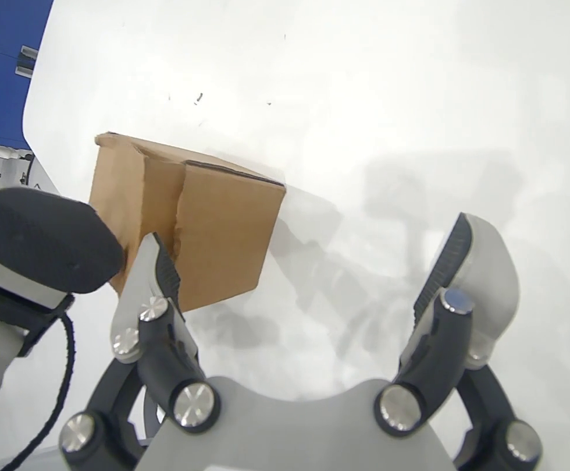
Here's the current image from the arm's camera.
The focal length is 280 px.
Q: Say the depth of the spot at pixel (399, 145). Reply in plain English.
A: Approximately 0.146 metres.
Q: Depth check: is the spot at pixel (164, 94) in front of the spot at pixel (477, 39) from the camera's point of view?
A: Nope
Q: Who's farther from the camera here, the spot at pixel (306, 282) or the spot at pixel (481, 382)? Reply in plain English.
A: I think the spot at pixel (306, 282).
Q: Compute the depth of the spot at pixel (341, 273) in camera coordinates. Reply in plain English.
A: Maybe 0.167 metres.
Q: Checking: how far is the spot at pixel (451, 216) from my camera right now? Reply in plain English.
A: Its depth is about 0.135 metres.
Q: Give an estimate of the distance between the spot at pixel (451, 216) and the spot at pixel (306, 282). Reply in plain English.
A: Straight line: 0.090 metres.
Q: How far apart are the spot at pixel (341, 273) and the spot at pixel (399, 145) in real space, point to point? Reply in plain English.
A: Roughly 0.079 metres in a straight line.
